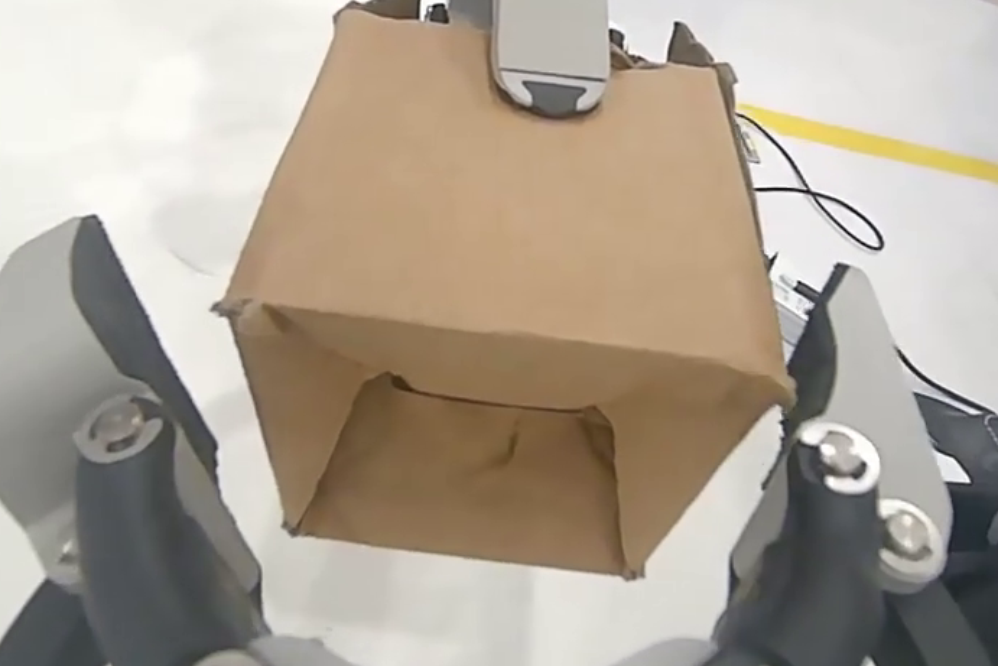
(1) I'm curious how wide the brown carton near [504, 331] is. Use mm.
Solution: roughly 78 mm
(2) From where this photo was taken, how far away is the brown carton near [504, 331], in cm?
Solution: roughly 10 cm
